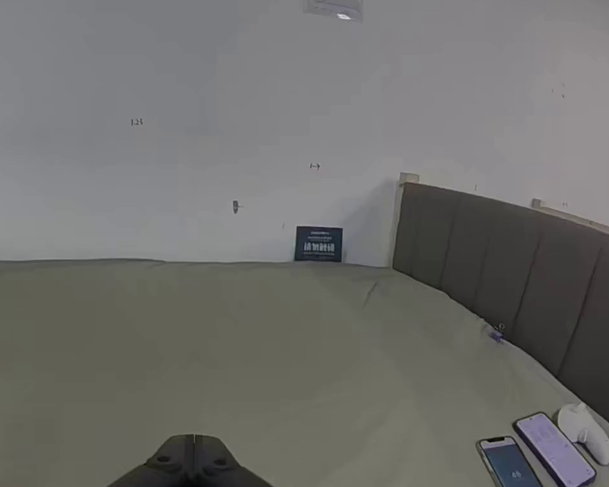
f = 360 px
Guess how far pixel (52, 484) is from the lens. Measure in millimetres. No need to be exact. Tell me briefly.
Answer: Roughly 263 millimetres.
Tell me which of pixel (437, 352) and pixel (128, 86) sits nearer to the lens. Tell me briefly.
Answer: Looks like pixel (437, 352).
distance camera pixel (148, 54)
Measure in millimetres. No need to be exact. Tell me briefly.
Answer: Estimated at 1019 millimetres.
